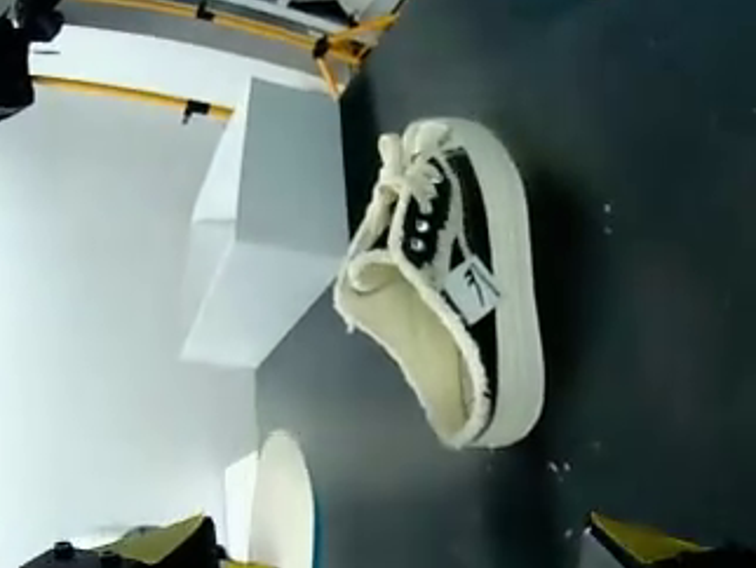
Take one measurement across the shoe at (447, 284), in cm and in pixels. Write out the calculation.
Physical span ≈ 13.7 cm
Edges: (334, 297), (532, 276)
Span in the image = sqrt((532 - 334)^2 + (297 - 276)^2) = 199 px
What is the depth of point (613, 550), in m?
0.09
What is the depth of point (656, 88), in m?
0.24
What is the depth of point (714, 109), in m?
0.21
